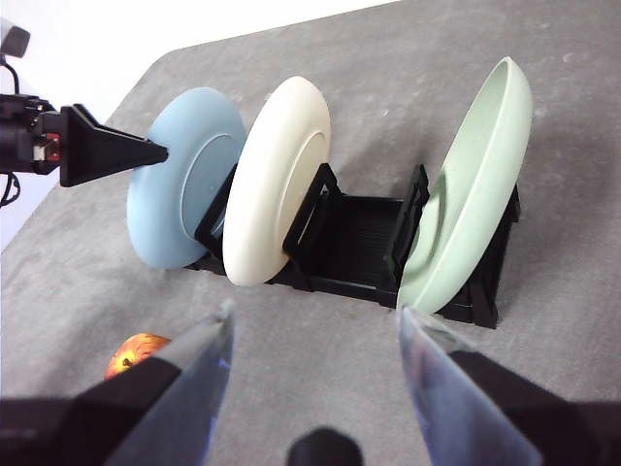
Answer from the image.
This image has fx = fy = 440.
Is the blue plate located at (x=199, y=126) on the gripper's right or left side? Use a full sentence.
Compared with the jaws, the blue plate located at (x=199, y=126) is off to the left.
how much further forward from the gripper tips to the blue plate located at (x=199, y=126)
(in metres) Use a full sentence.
Moving straight along its axis, the tool tip reaches the level of the blue plate located at (x=199, y=126) after 0.322 m.
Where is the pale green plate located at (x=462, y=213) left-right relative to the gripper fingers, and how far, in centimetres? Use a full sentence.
The lateral offset of the pale green plate located at (x=462, y=213) from the gripper fingertips is 7.9 cm right.
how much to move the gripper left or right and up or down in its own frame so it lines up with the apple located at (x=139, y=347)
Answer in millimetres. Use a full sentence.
The alignment correction needed for the apple located at (x=139, y=347) in the gripper's frame is 182 mm left and 201 mm down.
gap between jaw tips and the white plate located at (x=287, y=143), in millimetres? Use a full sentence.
The white plate located at (x=287, y=143) lies roughly 220 mm from the fingertips.
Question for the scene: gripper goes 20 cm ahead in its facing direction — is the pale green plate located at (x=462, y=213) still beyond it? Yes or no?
No.
